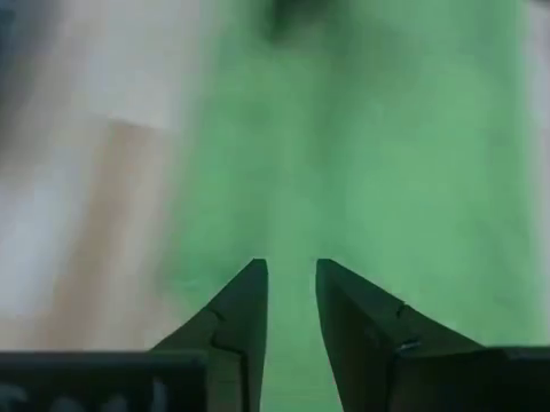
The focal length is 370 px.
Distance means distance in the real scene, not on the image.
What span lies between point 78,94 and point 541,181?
257 millimetres

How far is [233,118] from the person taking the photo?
197mm

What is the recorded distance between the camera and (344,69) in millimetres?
215

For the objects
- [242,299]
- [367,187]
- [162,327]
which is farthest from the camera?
[367,187]

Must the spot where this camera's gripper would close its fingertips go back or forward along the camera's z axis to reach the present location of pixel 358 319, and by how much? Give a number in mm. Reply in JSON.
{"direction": "back", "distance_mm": 32}

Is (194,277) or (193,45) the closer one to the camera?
(194,277)

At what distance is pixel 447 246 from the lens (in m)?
0.192

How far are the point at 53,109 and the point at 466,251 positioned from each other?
0.743ft

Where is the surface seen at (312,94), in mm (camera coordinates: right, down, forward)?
(20, -62, 207)

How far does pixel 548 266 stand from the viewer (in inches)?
7.86

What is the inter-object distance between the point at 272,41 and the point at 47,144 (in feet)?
0.443

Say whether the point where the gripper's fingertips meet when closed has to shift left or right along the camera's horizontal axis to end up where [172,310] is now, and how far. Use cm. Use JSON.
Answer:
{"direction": "left", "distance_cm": 5.2}

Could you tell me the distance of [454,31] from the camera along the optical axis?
233mm

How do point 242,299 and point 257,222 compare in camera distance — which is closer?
point 242,299

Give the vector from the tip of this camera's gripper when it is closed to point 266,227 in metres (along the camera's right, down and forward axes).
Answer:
(-0.009, -0.009, 0.073)

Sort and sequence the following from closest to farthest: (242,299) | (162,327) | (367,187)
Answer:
(242,299) → (162,327) → (367,187)

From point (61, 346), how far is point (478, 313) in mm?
197

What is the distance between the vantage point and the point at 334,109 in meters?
0.206

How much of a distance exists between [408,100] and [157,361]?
0.701 ft

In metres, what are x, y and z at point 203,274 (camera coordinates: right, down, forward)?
(-0.035, 0.033, 0.175)

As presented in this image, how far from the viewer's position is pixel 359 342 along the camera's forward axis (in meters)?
0.077

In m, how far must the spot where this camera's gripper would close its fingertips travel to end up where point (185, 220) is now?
0.087

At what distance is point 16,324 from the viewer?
0.159 meters

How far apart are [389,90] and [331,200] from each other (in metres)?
0.076

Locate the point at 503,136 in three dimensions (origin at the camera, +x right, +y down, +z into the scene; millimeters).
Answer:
(130, -39, 216)

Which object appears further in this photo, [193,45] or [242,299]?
[193,45]

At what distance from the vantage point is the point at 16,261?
0.165 meters
